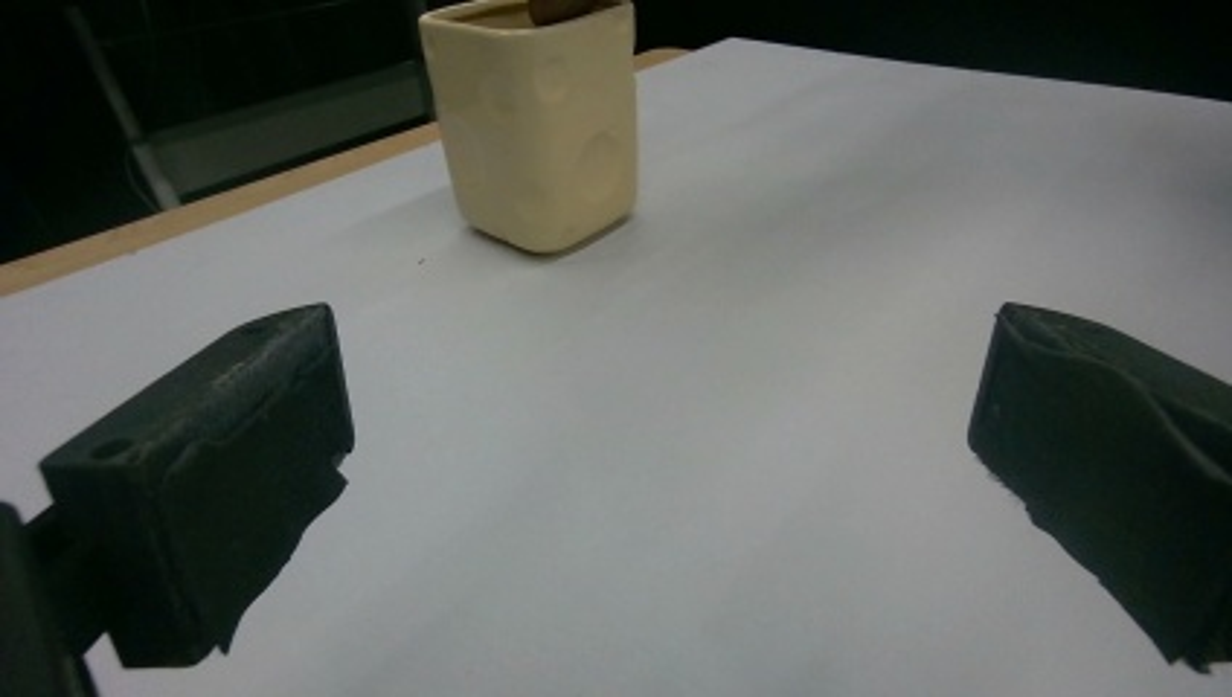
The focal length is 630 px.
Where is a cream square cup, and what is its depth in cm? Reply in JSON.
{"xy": [533, 82], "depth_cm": 27.0}
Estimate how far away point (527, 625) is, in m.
0.172
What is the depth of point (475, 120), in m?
0.296
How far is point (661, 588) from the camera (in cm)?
18.0
